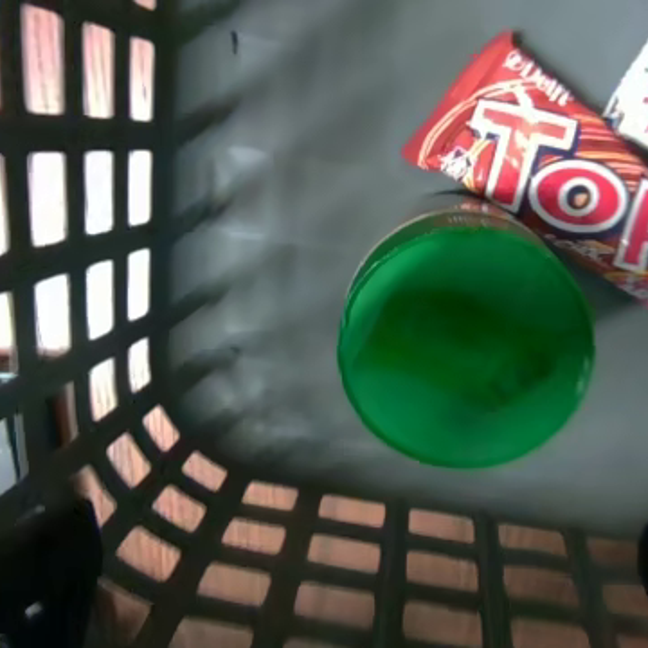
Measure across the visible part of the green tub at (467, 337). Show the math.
True span ≈ 6.5 cm
Edge pixels: (372, 433), (552, 254)
Span in pixels = √((552 − 372)² + (433 − 254)²) = 254 px
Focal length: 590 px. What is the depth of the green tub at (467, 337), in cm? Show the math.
Distance = focal length × true span ÷ span in pixels = 590 × 6.5 ÷ 254 = 15.1 cm
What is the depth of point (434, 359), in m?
0.15
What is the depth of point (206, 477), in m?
0.23
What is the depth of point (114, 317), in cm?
20.3
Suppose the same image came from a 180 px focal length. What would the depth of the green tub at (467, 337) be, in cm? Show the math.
Distance = focal length × true span ÷ span in pixels = 180 × 6.5 ÷ 254 = 4.6 cm
